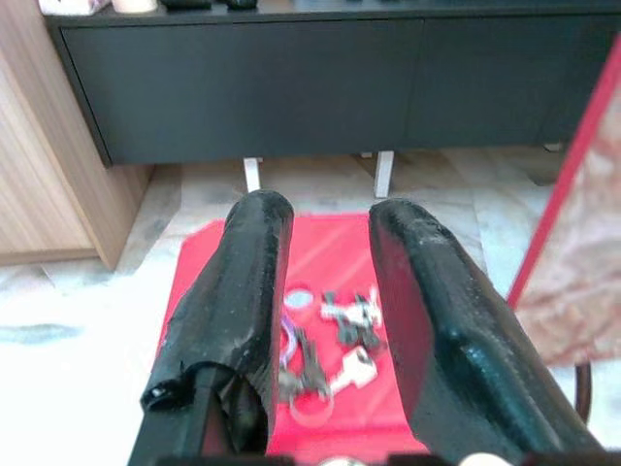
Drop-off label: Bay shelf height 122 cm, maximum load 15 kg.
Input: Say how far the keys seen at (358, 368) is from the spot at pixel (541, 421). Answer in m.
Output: About 0.273 metres.
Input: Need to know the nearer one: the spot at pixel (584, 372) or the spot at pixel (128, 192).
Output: The spot at pixel (584, 372).
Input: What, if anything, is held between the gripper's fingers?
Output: Nothing; the fingers are open
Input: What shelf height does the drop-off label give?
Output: The label gives a shelf height of 122 cm.
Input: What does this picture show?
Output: Two dark gripper fingers reach over a red mat with keys and small ring-like items on a pale marbled floor, in front of a low dark cabinet.
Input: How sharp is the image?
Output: Somewhat blurry, especially the small items
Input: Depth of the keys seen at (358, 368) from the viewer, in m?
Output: About 0.320 metres.
